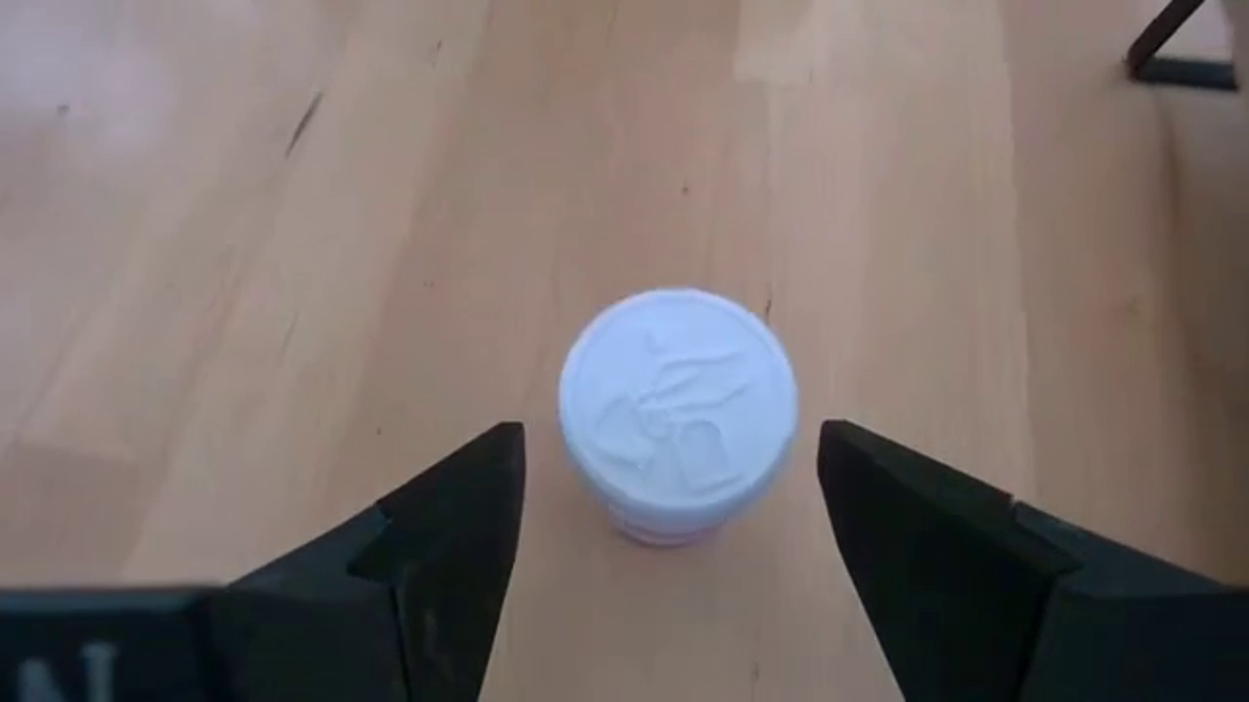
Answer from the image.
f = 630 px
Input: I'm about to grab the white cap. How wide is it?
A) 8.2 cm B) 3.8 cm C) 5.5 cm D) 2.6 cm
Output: B
